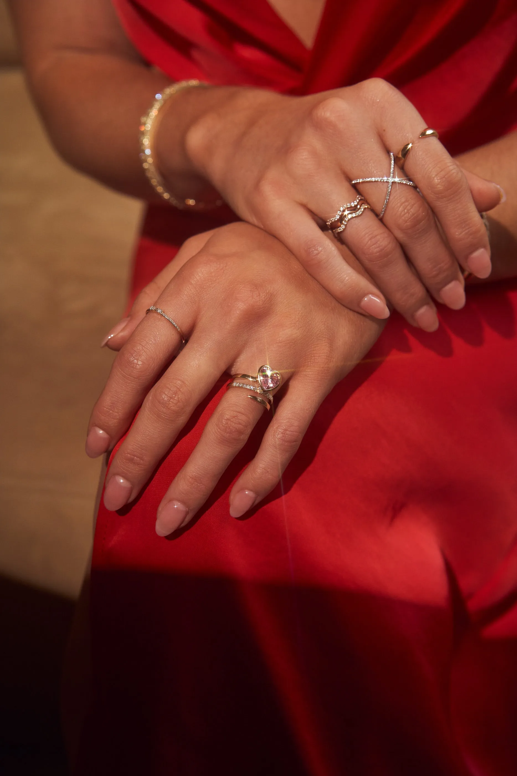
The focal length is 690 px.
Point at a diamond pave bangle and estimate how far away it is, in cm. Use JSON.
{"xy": [148, 151], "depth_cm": 32.1}
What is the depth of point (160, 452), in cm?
24.2
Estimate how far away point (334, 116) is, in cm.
24.5
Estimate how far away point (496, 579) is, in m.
0.26
